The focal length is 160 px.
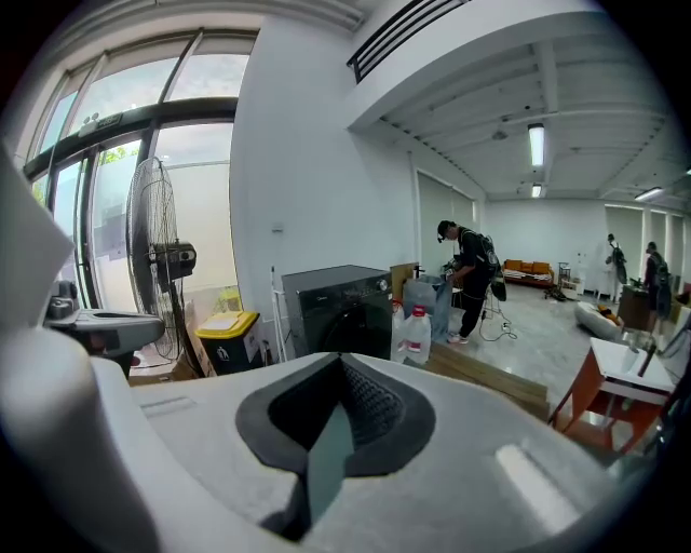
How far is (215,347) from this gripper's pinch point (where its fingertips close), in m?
1.274

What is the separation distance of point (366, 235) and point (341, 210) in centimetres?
41.5

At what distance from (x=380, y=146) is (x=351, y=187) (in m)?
0.823

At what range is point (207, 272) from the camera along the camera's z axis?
1.246 meters

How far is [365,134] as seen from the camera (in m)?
1.629

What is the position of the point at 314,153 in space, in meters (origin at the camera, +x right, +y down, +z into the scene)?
(-0.276, -1.139, 1.369)

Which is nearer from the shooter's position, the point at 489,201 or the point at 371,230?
the point at 371,230

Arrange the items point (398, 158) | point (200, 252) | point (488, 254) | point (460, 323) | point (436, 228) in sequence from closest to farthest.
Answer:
point (200, 252) < point (488, 254) < point (398, 158) < point (460, 323) < point (436, 228)

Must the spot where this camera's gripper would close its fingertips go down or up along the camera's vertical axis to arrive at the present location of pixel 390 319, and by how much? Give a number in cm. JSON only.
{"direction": "down", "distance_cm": 26.2}

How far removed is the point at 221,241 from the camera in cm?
128.5

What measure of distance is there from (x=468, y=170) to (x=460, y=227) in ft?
8.175

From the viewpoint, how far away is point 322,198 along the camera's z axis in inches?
58.32

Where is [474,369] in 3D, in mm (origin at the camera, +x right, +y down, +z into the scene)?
(1235, 927, 1152)

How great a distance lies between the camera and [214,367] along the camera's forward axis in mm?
934

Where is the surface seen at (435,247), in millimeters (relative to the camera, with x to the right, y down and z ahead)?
(1800, -464, 2923)

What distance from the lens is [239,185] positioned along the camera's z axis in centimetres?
108.8

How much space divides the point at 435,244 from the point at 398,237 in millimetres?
1316

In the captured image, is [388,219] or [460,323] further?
[460,323]

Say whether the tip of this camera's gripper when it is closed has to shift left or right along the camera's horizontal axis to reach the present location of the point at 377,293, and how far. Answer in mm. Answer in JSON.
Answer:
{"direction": "right", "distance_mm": 206}

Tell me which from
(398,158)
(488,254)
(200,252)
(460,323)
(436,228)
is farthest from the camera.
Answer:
(436,228)

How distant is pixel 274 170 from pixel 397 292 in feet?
6.622

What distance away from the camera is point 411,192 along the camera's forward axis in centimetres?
217.7

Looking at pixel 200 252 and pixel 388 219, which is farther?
pixel 388 219

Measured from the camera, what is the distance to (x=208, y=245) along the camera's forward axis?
4.028ft

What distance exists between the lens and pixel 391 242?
6.703ft

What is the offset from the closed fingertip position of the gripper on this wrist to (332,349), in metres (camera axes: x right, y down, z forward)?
(-0.053, 0.360, 0.711)

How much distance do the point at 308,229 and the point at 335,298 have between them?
0.880m
